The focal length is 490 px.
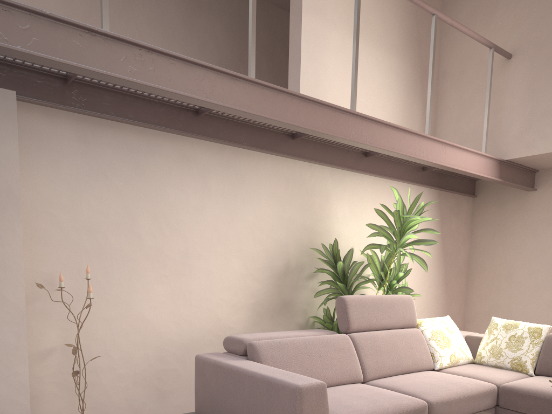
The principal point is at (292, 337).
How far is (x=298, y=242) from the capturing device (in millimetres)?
4195

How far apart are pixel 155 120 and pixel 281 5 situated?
367cm

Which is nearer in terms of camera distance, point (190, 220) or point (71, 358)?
point (71, 358)

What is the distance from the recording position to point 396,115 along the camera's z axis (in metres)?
4.91

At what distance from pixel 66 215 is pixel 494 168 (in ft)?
12.5

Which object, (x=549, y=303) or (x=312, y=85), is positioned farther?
(x=549, y=303)

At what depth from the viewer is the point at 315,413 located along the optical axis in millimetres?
2284

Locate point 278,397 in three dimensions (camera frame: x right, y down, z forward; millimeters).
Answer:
(-67, 283, 2322)

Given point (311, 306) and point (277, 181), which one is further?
point (311, 306)

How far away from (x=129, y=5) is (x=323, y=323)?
3707mm

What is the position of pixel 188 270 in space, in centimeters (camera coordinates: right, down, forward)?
(-76, -49, 358)

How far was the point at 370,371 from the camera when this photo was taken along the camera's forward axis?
3.29 metres

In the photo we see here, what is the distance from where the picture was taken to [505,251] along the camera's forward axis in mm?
5492

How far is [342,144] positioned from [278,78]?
7.63ft

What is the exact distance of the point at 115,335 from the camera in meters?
3.30

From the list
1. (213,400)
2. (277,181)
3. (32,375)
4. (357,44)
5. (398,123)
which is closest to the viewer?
(213,400)

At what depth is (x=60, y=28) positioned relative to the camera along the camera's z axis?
226 cm

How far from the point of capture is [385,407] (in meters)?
2.66

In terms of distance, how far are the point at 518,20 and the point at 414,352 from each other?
3425 mm

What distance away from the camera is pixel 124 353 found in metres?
3.36

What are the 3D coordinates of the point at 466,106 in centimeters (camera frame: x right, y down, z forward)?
(178, -238, 503)

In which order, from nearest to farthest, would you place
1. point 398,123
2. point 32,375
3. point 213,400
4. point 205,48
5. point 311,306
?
1. point 213,400
2. point 32,375
3. point 311,306
4. point 398,123
5. point 205,48

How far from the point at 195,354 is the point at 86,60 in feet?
6.58
